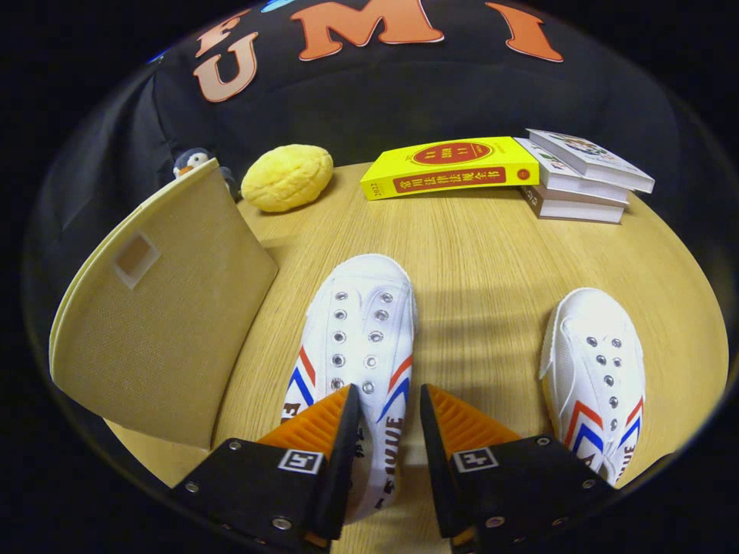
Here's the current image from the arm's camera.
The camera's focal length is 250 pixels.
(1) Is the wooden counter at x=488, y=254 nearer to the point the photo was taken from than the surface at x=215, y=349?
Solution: no
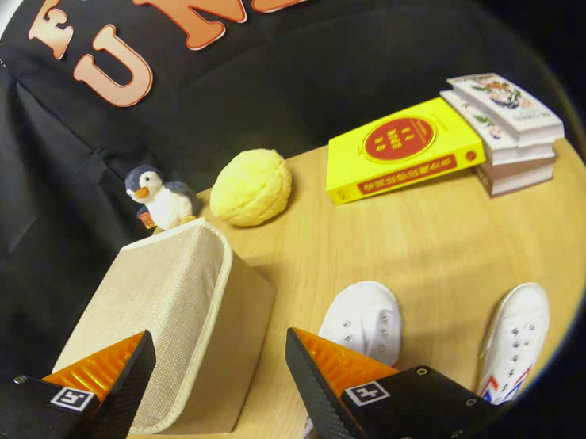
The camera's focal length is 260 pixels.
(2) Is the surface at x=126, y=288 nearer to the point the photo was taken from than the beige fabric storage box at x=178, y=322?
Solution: no
